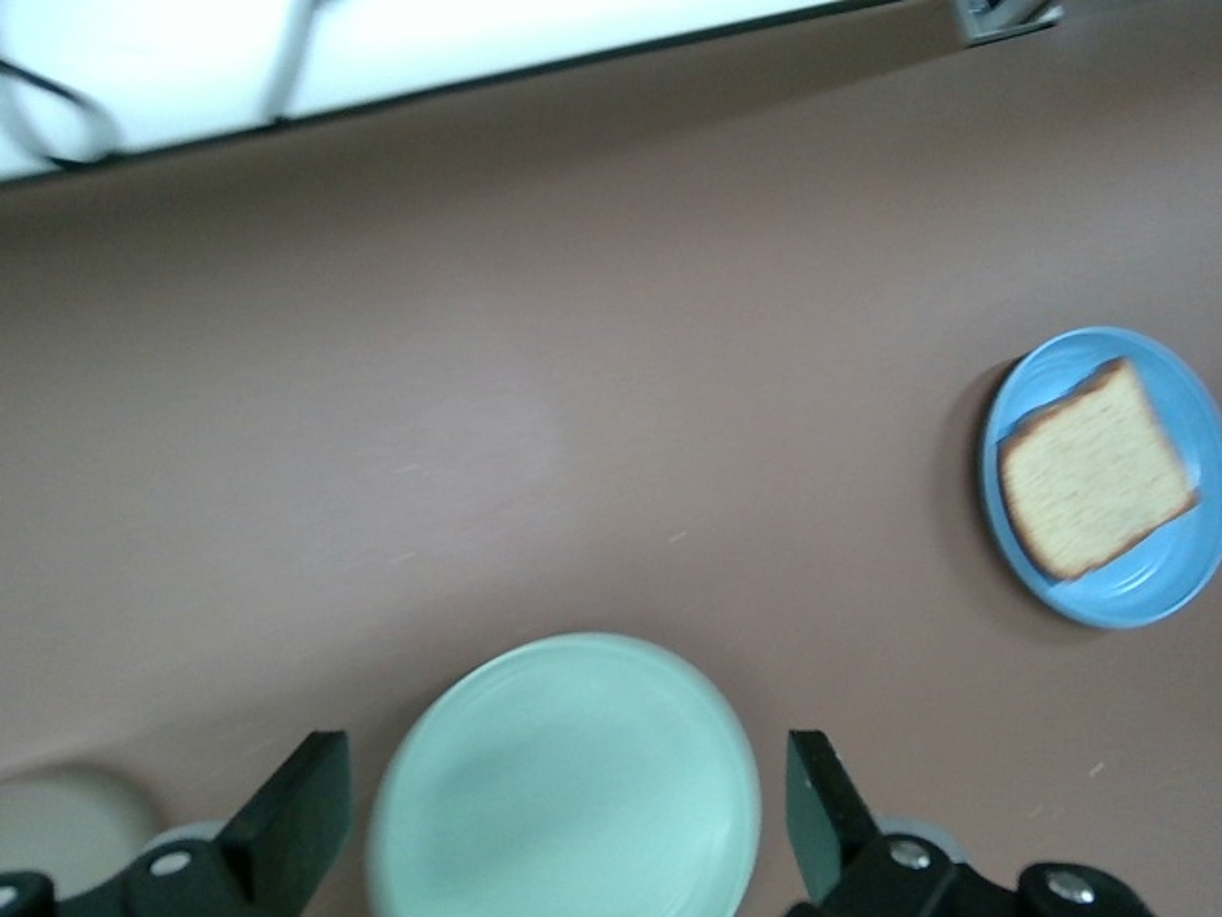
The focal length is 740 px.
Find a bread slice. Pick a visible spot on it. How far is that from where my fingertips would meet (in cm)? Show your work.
Where the fingertips would meet: at (570, 746), depth ≈ 16.4 cm
Bread slice: at (1093, 469), depth ≈ 47.7 cm
Forward = object depth - fingertip depth = 47.7 - 16.4 = 31.3 cm
Right of the fingertips ≈ 32.0 cm
Down from the fingertips ≈ -6.1 cm
Total distance = sqrt(forward^2 + right^2 + down^2) = sqrt(31.3^2 + 32.0^2 + (-6.1)^2) = 45.2 cm
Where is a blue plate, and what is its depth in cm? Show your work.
Location: (1156, 577)
Edges: (1101, 327), (1101, 625)
Size in pixels = 625 - 327 = 298 px
Actual size ≈ 20.0 cm
Distance = focal length * actual size / size in pixels = 740 * 20.0 / 298 = 49.7 cm
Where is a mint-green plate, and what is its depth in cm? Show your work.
Location: (579, 778)
Edges: (386, 775), (757, 775)
Size in pixels = 757 - 386 = 371 px
Actual size ≈ 20.6 cm
Distance = focal length * actual size / size in pixels = 740 * 20.6 / 371 = 41.1 cm
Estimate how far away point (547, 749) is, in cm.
40.0
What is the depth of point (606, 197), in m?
0.45
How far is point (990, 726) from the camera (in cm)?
47.2
